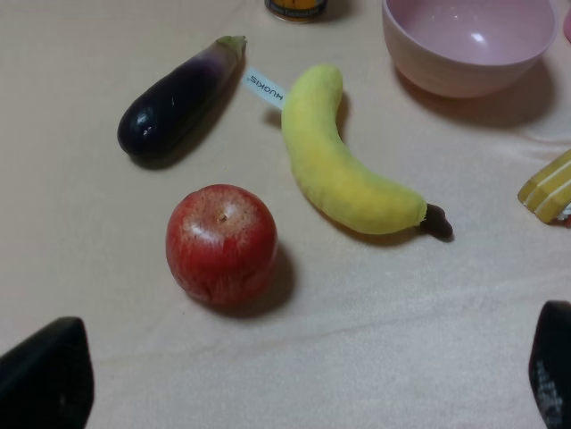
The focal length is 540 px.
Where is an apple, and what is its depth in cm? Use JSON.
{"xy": [220, 230], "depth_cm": 32.9}
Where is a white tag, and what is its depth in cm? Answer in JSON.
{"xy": [254, 80], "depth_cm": 44.0}
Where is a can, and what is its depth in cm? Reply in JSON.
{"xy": [296, 15], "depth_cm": 51.7}
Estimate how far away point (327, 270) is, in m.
0.396
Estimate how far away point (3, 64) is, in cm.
48.8
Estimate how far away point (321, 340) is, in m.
0.365
